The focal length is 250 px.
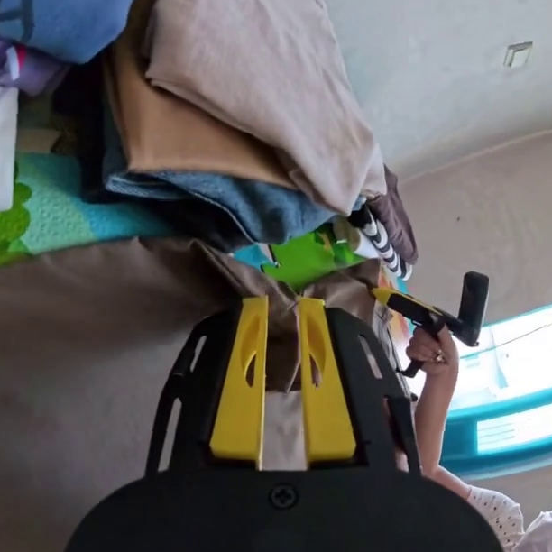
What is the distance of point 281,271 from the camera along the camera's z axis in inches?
13.11

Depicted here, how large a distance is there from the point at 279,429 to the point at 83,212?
25.2 cm

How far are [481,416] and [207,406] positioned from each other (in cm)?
256.5

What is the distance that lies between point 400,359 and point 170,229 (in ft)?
2.045

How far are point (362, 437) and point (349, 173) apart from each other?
0.701ft

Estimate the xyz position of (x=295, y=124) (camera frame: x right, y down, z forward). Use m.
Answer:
(0.012, -0.106, 0.161)

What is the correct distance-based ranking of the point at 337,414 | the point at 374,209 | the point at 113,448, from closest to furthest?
the point at 337,414 < the point at 113,448 < the point at 374,209

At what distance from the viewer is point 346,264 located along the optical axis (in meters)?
0.517

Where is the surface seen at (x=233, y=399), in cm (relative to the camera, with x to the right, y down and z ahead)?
(-1.4, 3.8, 7.2)

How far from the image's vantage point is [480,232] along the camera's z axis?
54.94 inches

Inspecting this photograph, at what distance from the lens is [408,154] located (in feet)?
3.956

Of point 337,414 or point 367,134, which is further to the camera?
point 367,134

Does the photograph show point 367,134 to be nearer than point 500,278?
Yes

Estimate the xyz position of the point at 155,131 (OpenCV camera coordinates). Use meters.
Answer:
(-0.061, -0.073, 0.109)

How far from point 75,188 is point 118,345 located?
0.122m

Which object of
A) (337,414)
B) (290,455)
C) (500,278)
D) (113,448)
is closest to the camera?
(337,414)

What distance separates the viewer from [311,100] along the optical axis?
0.609ft

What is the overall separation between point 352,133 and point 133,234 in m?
0.223

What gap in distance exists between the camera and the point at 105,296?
147mm

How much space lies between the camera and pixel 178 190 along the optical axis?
0.539 feet

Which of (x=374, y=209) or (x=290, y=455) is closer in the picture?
(x=290, y=455)

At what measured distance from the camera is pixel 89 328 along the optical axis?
0.132 m

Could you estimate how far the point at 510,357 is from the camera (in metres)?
1.568
